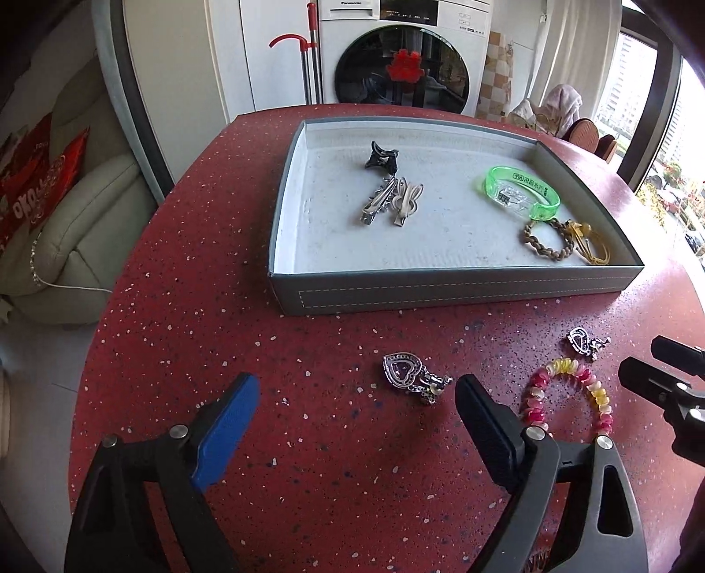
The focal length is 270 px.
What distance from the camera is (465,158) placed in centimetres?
24.9

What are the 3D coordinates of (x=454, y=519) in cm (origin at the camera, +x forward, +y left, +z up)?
(9.0, -4.6, -10.1)

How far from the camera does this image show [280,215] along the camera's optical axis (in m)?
0.150

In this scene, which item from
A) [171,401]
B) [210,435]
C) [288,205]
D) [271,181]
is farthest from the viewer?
[271,181]

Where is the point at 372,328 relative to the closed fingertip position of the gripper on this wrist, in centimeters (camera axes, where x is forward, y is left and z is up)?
(1.5, -0.9, 2.0)

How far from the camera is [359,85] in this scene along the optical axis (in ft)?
2.433

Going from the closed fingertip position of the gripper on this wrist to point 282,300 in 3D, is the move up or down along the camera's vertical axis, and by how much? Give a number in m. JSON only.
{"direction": "up", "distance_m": 0.035}

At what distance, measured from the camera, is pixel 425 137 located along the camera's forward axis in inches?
9.89

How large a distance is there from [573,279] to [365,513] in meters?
0.180

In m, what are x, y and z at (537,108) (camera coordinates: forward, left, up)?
(0.591, -0.623, 0.660)

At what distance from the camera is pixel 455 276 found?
125 millimetres

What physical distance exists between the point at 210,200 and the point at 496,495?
0.308 metres

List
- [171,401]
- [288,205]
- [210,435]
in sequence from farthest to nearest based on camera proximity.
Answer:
[288,205], [171,401], [210,435]

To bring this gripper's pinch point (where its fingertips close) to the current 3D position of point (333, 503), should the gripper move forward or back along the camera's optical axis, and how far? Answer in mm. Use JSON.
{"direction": "back", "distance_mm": 33}

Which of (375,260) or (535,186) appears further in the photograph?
(535,186)

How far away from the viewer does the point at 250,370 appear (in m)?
0.133

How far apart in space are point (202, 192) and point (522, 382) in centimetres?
31.2

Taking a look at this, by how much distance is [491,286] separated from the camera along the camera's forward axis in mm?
135

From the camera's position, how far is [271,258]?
0.125 m

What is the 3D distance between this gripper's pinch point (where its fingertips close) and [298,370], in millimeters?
29

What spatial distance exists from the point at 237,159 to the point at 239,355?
24.5 centimetres

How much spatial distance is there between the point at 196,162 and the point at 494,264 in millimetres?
345

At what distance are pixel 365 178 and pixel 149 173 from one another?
2.954 feet

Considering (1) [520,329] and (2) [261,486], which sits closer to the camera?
(2) [261,486]

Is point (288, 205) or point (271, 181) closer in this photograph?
point (288, 205)

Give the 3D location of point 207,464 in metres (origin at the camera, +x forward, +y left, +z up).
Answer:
(0.062, 0.044, -0.049)

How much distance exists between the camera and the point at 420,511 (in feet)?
0.308
